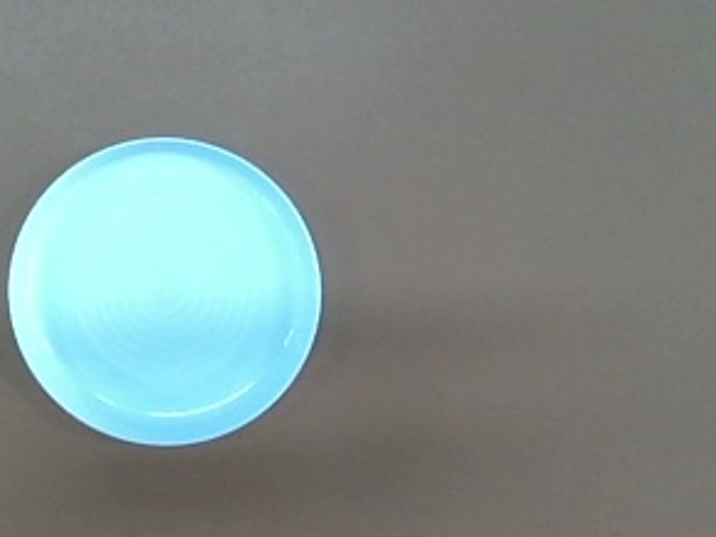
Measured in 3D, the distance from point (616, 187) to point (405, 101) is 140 mm.
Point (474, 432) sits 615 mm from the camera.
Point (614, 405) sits 628 mm from the camera.
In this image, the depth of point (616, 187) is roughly 608 mm.
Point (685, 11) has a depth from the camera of 600 mm.
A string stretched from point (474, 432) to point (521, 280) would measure 100 mm.
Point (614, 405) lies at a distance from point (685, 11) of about 242 mm.
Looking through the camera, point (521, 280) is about 606 mm away.
